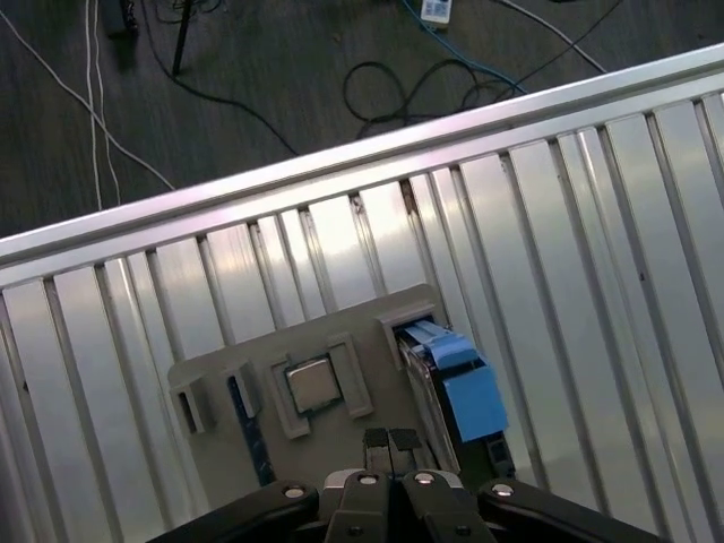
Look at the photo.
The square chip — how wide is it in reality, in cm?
3.2 centimeters
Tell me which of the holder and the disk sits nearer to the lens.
the disk
